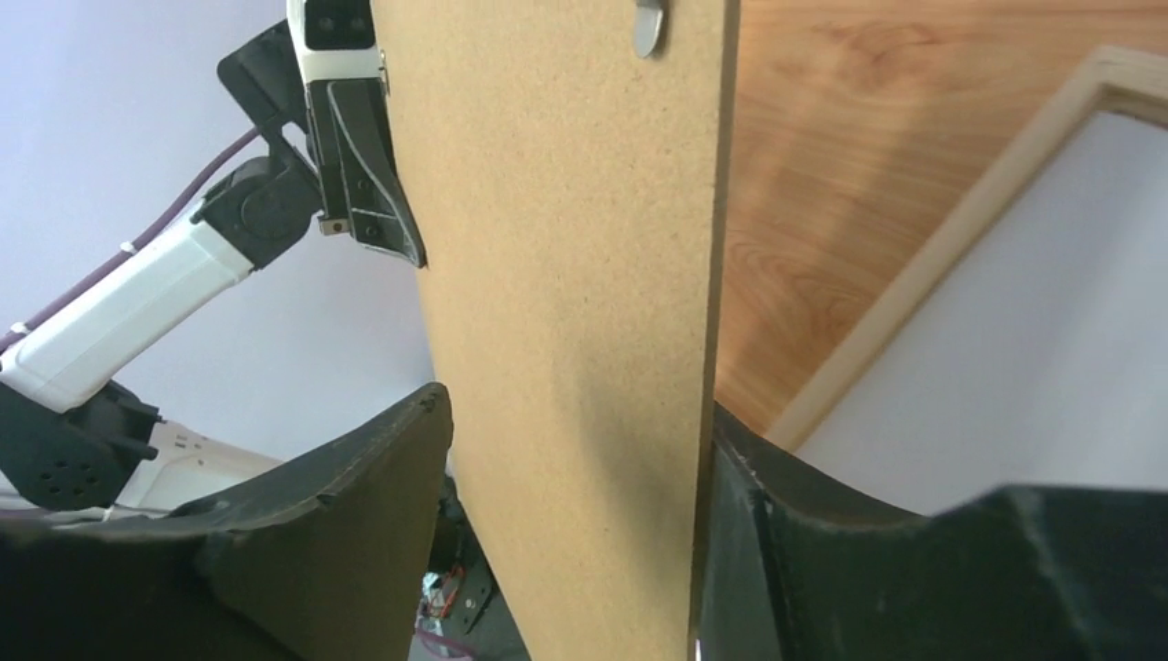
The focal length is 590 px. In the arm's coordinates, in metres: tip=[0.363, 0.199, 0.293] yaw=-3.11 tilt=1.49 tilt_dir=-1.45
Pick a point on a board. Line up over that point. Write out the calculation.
Board: at (561, 137)
Where the gripper would land: (588, 411)
Offset right in the image ≈ 0.037 m (measured parallel to the ground, though from here the point appears left of the landing spot)
Offset up in the image ≈ 0.041 m
Image right, in the arm's axes = (cos(yaw), sin(yaw)) = (cos(-3.11), sin(-3.11)) = (-1.000, -0.032)
Image up, in the arm's axes = (-sin(yaw), cos(yaw)) = (0.032, -1.000)
Move = offset right * image right + offset up * image up = 0.037 * (-1.000, -0.032) + 0.041 * (0.032, -1.000) = (-0.036, -0.042) m
Target = tip + move = (0.363, 0.199) + (-0.036, -0.042) = (0.327, 0.157) m
Length of the move = sqrt((-0.036)^2 + (-0.042)^2) = 0.055 m
Lined up to begin with (within 0.02 m)? 0.055 >= 0.02, so no
